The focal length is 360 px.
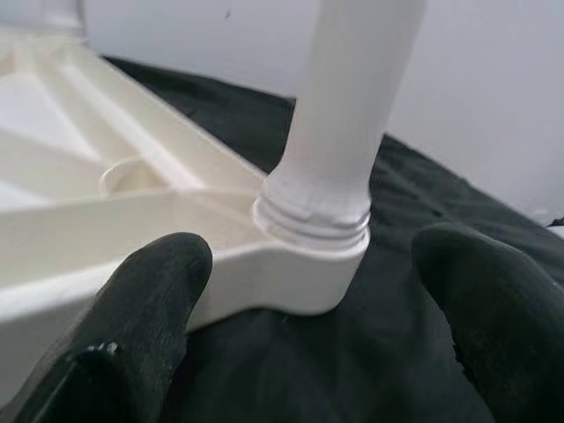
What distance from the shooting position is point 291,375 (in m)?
0.124

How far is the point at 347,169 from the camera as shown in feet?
0.442

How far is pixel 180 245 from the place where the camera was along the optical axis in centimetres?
8.3

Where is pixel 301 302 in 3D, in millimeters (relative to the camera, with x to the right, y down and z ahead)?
(8, 41, 152)

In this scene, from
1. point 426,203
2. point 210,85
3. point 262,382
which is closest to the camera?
point 262,382

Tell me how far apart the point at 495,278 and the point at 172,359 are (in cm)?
6.7

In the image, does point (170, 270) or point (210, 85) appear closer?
point (170, 270)

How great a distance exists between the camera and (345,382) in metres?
0.126

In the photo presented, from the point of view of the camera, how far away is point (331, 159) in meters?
0.132

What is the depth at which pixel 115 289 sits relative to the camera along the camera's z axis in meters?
0.065

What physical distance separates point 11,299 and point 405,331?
0.142 metres

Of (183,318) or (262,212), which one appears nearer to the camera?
(183,318)

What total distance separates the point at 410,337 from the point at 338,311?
0.104 ft

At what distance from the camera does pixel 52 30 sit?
40.7 cm

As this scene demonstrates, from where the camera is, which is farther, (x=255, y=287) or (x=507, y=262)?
(x=255, y=287)

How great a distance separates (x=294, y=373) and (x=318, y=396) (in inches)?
0.44

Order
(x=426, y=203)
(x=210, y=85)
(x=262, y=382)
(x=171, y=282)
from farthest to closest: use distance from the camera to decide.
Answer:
1. (x=210, y=85)
2. (x=426, y=203)
3. (x=262, y=382)
4. (x=171, y=282)

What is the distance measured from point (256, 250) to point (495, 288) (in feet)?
0.276

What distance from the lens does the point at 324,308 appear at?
0.156 metres

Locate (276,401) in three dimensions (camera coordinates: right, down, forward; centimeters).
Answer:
(-0.2, 6.3, 11.4)

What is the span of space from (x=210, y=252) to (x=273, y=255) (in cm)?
4.8

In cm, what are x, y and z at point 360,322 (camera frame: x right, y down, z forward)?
(3.4, 5.0, 15.4)

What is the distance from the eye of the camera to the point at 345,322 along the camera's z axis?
15.2 centimetres
